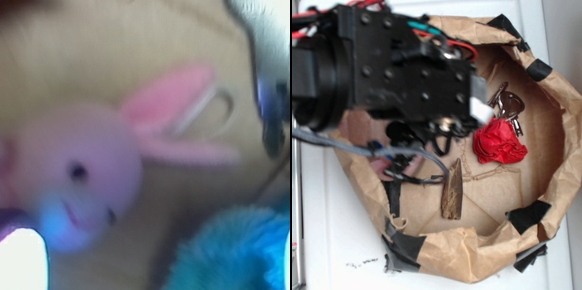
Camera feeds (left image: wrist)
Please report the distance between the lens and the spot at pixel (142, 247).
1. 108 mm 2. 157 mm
1. 108 mm
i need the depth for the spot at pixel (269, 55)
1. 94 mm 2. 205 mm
1. 94 mm
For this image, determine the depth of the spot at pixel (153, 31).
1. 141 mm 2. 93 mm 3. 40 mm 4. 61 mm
2. 93 mm
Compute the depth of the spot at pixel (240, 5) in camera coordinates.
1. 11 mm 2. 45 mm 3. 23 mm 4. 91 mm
4. 91 mm
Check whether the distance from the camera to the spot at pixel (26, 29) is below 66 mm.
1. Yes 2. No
2. No
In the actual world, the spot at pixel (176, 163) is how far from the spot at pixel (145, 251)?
33 mm
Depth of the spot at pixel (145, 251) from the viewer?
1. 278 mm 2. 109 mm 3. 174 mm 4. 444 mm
2. 109 mm
